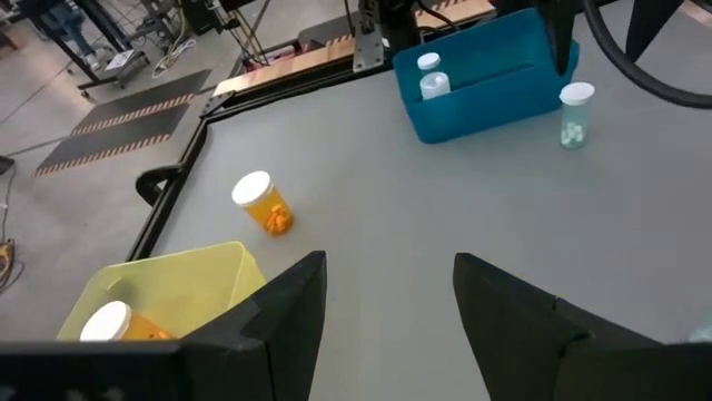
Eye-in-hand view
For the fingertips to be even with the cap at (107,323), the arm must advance 18.3 centimetres.
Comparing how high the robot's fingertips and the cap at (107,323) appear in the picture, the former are higher.
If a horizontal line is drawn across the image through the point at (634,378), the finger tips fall above it.
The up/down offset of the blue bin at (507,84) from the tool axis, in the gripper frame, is 4.5 centimetres up.
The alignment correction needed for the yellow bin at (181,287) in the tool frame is 21.3 centimetres to the left and 17.4 centimetres down.
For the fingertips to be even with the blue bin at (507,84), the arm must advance 30.8 centimetres.
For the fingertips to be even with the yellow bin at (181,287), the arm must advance 25.4 centimetres.
